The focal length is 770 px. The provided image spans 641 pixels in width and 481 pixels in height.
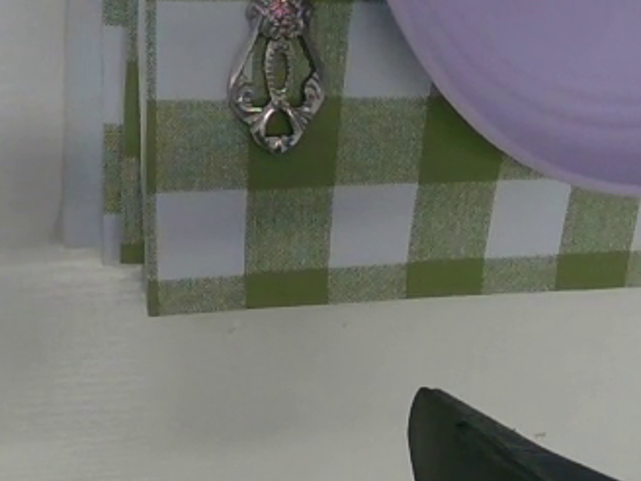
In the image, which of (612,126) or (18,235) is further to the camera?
(612,126)

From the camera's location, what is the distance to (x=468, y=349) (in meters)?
0.254

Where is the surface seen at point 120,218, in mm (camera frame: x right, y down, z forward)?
(-54, -6, 202)

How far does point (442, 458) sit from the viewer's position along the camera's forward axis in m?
0.131

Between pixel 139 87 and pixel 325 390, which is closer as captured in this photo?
pixel 139 87

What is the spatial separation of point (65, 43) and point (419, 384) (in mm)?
150

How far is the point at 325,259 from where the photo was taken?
22.4 centimetres

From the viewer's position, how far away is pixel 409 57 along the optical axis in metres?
0.214

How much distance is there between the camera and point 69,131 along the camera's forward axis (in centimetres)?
19.1

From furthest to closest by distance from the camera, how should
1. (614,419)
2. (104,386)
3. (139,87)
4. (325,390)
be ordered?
(614,419) > (325,390) > (104,386) > (139,87)

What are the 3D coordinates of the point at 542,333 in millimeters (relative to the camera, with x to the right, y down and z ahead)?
(72, 31, 261)

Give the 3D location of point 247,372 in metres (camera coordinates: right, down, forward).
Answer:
(-0.023, 0.040, 0.232)

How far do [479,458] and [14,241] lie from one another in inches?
5.37

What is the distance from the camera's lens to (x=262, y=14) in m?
0.195

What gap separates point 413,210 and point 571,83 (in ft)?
0.172

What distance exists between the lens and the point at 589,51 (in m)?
0.221

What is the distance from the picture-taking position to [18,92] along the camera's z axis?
0.183 m

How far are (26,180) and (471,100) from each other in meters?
0.114

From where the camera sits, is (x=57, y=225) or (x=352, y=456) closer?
(x=57, y=225)

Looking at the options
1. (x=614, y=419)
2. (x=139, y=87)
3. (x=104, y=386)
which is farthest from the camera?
(x=614, y=419)

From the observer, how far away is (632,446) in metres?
0.294

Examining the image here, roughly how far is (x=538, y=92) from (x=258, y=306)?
0.308 ft
